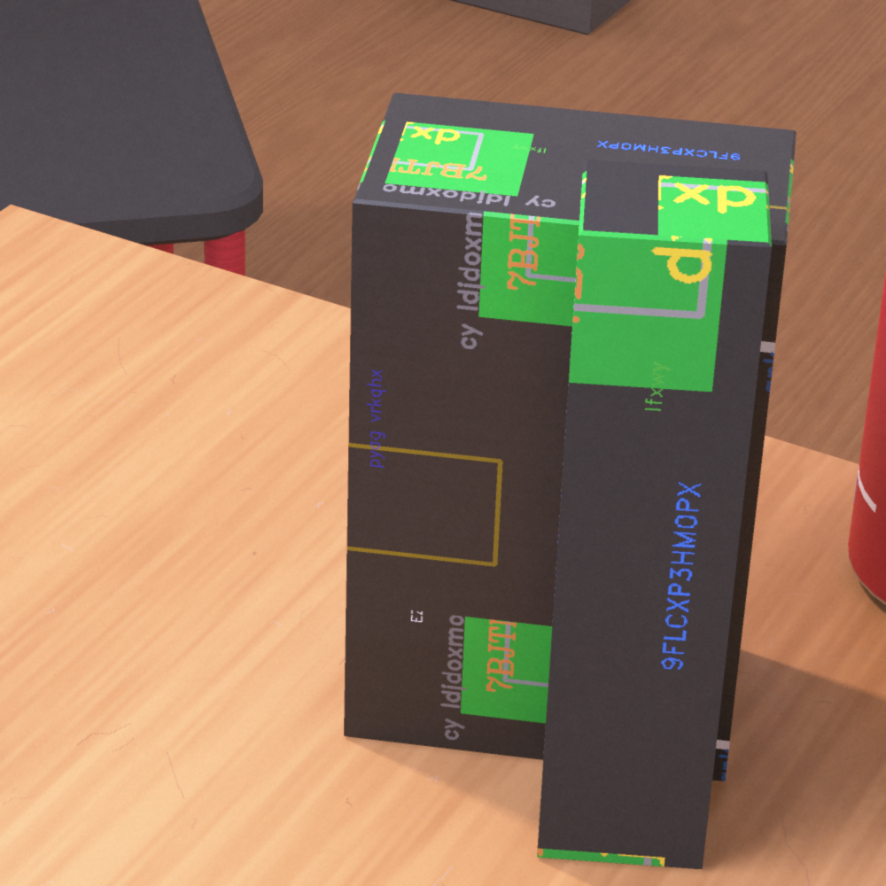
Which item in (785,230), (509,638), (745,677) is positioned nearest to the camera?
(785,230)

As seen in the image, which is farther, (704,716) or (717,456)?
(704,716)

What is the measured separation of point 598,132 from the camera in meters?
0.69

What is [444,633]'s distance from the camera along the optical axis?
0.72m

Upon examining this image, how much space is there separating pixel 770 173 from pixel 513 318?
0.07 metres

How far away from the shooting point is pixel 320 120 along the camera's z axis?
294.9cm

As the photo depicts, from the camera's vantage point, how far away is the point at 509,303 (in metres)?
0.67

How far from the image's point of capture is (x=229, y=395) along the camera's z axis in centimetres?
89.2

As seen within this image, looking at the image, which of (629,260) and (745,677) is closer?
(629,260)

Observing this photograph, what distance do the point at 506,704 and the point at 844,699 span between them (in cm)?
10.2

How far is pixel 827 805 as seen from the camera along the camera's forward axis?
2.397 ft

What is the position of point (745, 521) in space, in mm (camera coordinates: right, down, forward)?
(76, 20, 691)

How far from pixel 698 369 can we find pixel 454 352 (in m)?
0.07

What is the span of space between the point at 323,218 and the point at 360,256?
210.9cm

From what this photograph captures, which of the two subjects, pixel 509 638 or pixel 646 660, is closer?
pixel 646 660

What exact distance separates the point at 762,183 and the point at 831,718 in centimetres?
19.2

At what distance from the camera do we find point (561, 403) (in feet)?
2.23

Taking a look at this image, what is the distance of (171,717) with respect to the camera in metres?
0.75

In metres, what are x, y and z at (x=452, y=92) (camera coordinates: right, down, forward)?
(0.010, -0.385, 3.015)

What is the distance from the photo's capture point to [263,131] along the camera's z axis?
9.585ft

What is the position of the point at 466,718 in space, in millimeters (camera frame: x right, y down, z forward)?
(6, 74, 738)

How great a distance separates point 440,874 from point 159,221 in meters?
1.15

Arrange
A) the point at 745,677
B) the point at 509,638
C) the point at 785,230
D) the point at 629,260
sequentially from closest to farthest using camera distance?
the point at 629,260 → the point at 785,230 → the point at 509,638 → the point at 745,677
